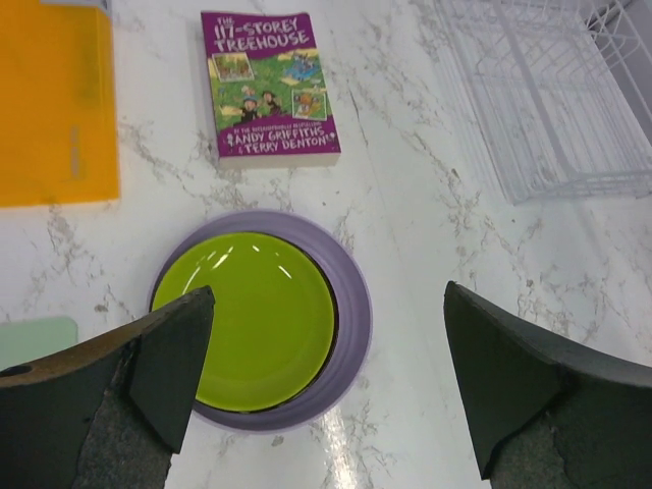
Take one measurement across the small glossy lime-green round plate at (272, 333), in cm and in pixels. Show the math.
Physical size ~ 15.1 cm
Edge pixels: (213, 239), (289, 398)
Size in pixels = sqrt((289 - 213)**2 + (398 - 239)**2) = 176 px
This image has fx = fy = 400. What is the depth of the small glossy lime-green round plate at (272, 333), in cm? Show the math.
Distance from the camera = focal length * physical size / size in pixels = 400 * 15.1 / 176 = 34.3 cm
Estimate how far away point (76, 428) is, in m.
0.070
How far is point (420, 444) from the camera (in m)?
0.375
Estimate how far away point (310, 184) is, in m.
0.442
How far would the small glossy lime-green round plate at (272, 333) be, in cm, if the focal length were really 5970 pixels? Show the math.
Distance from the camera = focal length * physical size / size in pixels = 5970 * 15.1 / 176 = 512.2 cm
